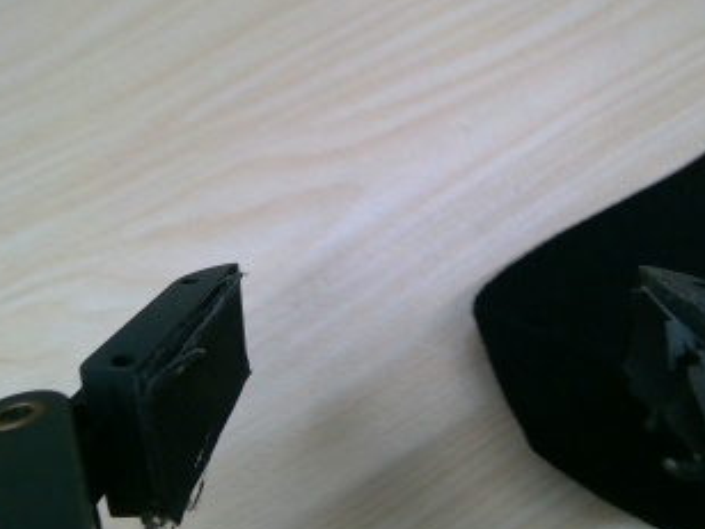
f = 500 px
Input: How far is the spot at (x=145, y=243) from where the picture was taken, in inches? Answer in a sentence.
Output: The spot at (x=145, y=243) is at a depth of 6.2 inches.
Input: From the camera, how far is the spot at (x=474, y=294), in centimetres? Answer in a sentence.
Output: Measured from the camera, the spot at (x=474, y=294) is 13.6 centimetres away.
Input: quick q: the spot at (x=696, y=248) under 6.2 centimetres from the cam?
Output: no
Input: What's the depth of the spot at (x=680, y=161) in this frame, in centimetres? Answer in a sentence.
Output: The range from the camera to the spot at (x=680, y=161) is 14.3 centimetres.
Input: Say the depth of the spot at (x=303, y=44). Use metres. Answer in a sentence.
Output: From the lens, the spot at (x=303, y=44) is about 0.181 metres away.
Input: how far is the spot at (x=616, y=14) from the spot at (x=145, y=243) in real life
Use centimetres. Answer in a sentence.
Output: The segment joining the spot at (x=145, y=243) and the spot at (x=616, y=14) has a length of 17.7 centimetres.
